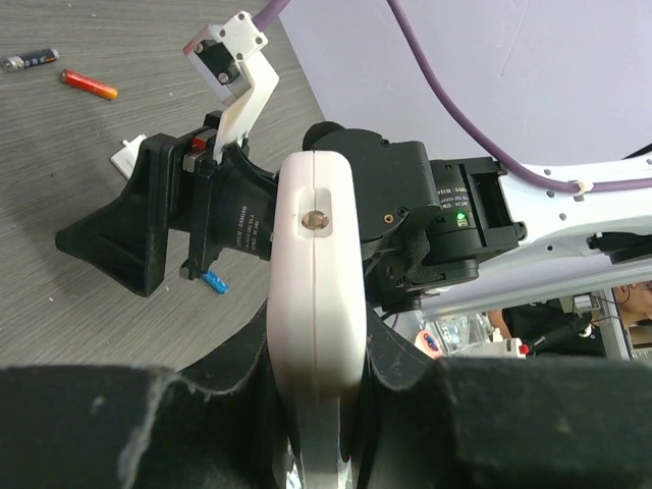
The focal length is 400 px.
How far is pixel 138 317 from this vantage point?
12.54 inches

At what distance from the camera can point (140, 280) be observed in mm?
256

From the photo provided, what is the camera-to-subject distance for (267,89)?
24.3 cm

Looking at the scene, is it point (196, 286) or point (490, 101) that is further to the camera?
point (490, 101)

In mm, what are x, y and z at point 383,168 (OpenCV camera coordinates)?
(27, -37, 189)

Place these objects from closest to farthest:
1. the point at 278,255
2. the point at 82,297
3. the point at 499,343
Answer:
1. the point at 278,255
2. the point at 82,297
3. the point at 499,343

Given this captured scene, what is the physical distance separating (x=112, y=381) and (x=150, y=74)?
0.442 meters

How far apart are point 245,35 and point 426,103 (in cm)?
57.4

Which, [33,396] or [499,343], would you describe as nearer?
[33,396]

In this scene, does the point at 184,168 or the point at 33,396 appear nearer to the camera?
the point at 33,396

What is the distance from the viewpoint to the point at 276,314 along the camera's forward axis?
0.066 m

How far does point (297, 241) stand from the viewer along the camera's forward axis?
7.2 cm

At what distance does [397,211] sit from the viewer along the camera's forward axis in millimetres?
186

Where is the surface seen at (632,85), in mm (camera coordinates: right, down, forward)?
(484, -256, 627)

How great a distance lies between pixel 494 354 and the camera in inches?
38.35

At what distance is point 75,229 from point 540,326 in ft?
4.840

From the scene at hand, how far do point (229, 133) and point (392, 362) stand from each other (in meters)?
0.197

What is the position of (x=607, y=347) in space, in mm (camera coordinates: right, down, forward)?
(698, 252, 984)

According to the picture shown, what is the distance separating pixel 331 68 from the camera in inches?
29.36

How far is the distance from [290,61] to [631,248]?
581 millimetres

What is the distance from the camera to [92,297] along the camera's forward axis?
0.958ft

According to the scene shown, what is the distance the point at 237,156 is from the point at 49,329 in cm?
17.0

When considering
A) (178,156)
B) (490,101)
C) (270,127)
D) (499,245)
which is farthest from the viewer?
(490,101)
